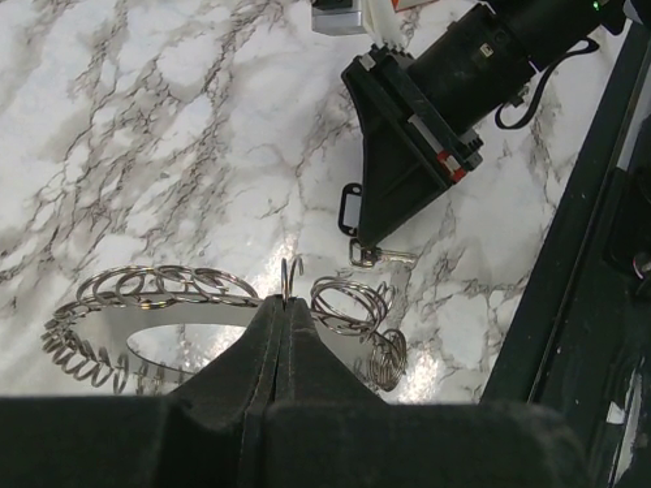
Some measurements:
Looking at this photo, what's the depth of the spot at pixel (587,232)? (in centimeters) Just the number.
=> 43.5
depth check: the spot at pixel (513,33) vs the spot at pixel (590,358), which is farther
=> spot at pixel (590,358)
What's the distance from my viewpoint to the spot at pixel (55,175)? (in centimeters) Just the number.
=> 35.5
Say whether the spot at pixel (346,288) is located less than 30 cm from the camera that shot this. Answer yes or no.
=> No.
